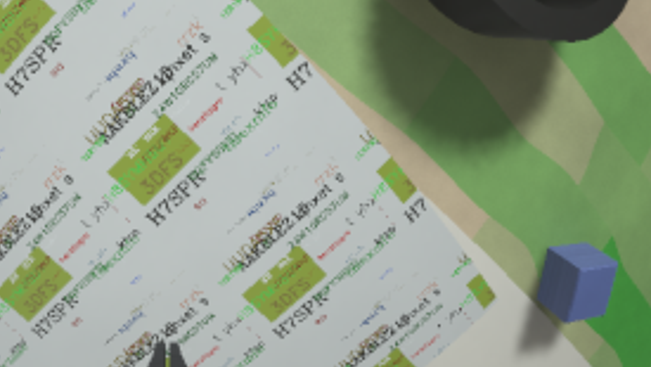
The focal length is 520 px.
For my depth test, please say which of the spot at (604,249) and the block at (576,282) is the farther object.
The spot at (604,249).

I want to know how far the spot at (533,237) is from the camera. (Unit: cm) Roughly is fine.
~27 cm.

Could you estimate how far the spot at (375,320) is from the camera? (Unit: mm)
~251 mm.

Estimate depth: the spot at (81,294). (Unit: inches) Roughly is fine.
~8 in.

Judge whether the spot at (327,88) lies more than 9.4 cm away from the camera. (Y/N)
Y.

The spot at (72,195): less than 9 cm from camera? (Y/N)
N.

